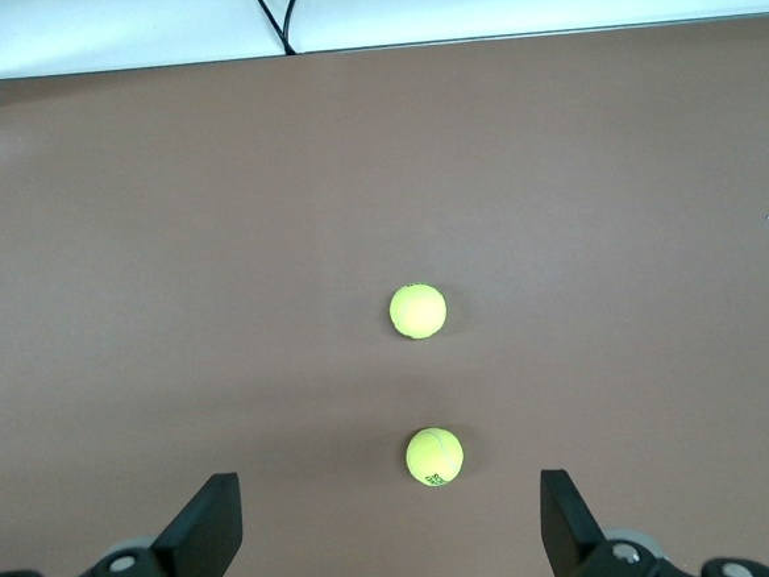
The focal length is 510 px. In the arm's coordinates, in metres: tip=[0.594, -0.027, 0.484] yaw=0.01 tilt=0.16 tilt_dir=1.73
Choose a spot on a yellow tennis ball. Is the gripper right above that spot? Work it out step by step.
Yellow tennis ball: at (435, 451)
Where the gripper would land: (422, 357)
Offset right in the picture ≈ 0.015 m
Offset up in the picture ≈ -0.103 m
Picture right, in the arm's axes = (cos(yaw), sin(yaw)) = (cos(0.01), sin(0.01)) = (1.000, 0.010)
Picture up, in the arm's axes = (-sin(yaw), cos(yaw)) = (-0.010, 1.000)
Move = offset right × picture right + offset up × picture up = 0.015 × (1.000, 0.010) + (-0.103) × (-0.010, 1.000) = (0.016, -0.103) m
New position = tip + move = (0.594, -0.027) + (0.016, -0.103) = (0.610, -0.130) m
Length of the move = √(0.016² + (-0.103)²) = 0.104 m
Lined up (within 0.02 m)? 0.104 ≥ 0.02, so no
